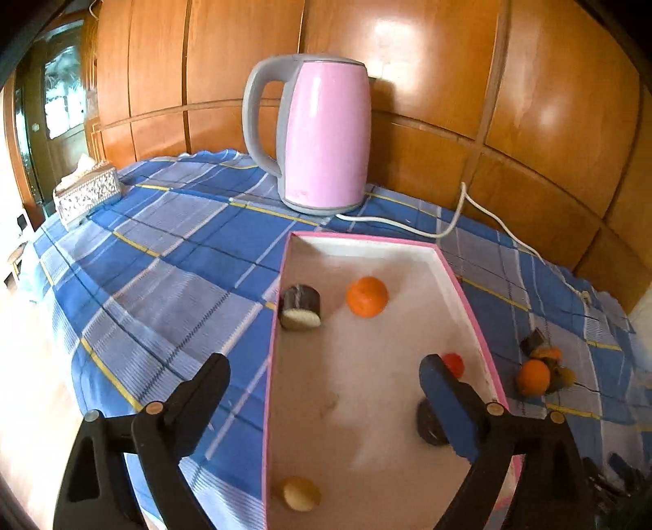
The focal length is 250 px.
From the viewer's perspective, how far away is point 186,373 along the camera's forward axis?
176mm

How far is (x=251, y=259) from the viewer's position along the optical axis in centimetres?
28.7

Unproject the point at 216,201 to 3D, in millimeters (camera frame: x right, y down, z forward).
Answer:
(-184, -143, 386)

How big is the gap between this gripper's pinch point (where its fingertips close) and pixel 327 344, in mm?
83

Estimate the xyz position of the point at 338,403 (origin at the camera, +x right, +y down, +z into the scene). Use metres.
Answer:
(0.011, 0.090, 0.175)

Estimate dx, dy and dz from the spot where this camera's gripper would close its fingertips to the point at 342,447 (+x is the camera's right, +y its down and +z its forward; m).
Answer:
(0.014, 0.081, 0.020)

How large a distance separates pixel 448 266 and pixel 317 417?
0.21m

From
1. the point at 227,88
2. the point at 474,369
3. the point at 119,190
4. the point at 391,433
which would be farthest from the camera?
the point at 227,88

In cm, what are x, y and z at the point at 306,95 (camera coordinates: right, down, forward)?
(-2.2, -23.9, 25.1)

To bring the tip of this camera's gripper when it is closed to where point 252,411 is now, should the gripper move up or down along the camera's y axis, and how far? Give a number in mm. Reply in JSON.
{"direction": "down", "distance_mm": 59}

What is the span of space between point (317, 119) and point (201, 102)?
478 mm

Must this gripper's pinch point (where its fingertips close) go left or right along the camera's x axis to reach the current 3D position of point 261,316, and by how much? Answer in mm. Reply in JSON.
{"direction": "left", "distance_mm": 58}

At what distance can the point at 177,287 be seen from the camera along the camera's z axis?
24.5cm

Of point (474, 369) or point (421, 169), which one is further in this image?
point (421, 169)

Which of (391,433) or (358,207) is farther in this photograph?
(358,207)

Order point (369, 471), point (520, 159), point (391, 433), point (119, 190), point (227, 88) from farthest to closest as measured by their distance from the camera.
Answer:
point (227, 88)
point (119, 190)
point (520, 159)
point (391, 433)
point (369, 471)

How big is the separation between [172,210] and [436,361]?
0.44 metres

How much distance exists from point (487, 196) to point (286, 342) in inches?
18.57

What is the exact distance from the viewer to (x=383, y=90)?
1.176ft

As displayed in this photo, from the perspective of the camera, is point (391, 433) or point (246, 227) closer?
point (391, 433)

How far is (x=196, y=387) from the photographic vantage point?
76 mm

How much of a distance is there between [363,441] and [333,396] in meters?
0.04

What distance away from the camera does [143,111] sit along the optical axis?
1.763ft

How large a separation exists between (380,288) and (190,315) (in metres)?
0.18

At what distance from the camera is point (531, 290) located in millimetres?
310

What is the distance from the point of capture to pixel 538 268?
0.34 metres

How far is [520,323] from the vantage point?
26.0cm
